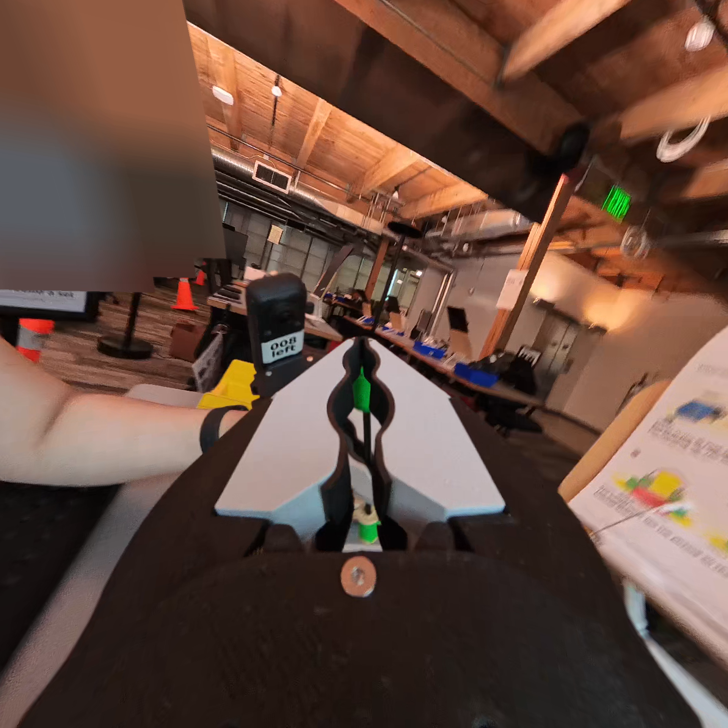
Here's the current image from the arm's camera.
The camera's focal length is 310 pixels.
Q: Ranking the surface at <445, 560> and the surface at <722, 509> by distance from the camera, which comes out farther?
A: The surface at <722, 509> sits farther back.
Q: I'd like the distance from the camera to the surface at <662, 411>.
A: I'd estimate 374 millimetres.
Q: Is the surface at <87, 412> at less than 200 millimetres from the camera?
A: No.
Q: What's the z-distance of the surface at <415, 119> from the camera?
A: Somewhere near 2774 millimetres.
Q: Between the surface at <87, 412> and the surface at <415, 119>, how far is it?
A: My estimate is 3429 millimetres.
